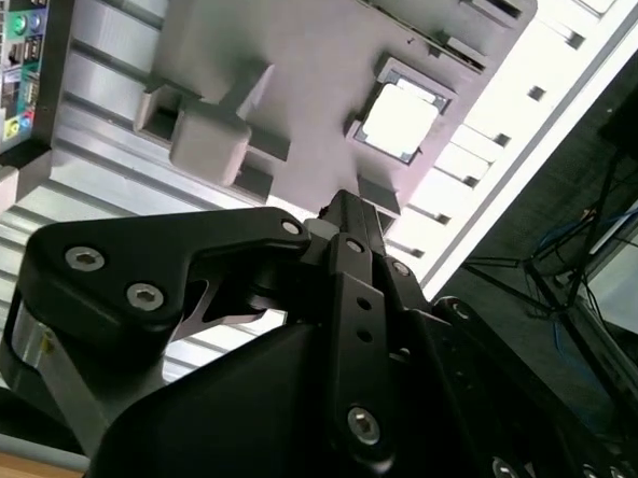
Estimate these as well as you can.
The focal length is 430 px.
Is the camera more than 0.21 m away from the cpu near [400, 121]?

yes

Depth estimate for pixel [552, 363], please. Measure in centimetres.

roughly 161.7 cm

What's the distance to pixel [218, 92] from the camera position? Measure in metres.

roughly 0.310 m

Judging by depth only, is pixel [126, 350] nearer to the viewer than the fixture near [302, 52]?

yes

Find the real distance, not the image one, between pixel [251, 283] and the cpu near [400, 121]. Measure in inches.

roughly 8.9 in

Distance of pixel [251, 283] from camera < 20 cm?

yes

